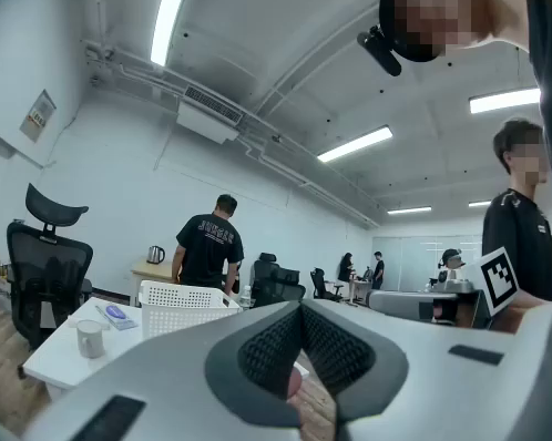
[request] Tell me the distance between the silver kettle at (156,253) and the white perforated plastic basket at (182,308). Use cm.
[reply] 194 centimeters
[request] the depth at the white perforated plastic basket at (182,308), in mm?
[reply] 498 millimeters
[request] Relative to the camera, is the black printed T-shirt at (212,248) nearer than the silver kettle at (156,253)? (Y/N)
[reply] Y
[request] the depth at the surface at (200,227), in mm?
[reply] 1309 millimeters
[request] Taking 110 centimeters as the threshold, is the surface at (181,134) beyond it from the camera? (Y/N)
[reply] Y
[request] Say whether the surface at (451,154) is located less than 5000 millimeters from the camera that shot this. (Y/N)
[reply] Y
